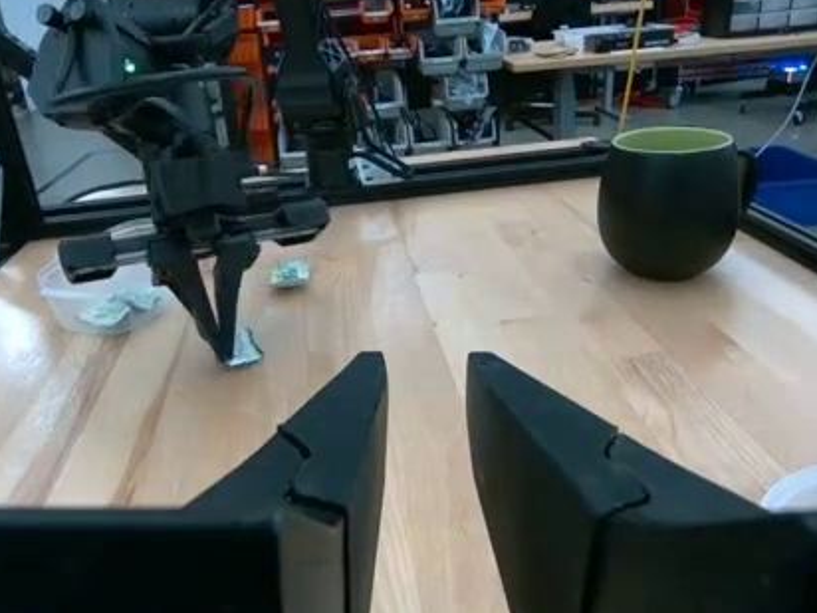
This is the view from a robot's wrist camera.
gap fingertips the dark green cup	0.418m
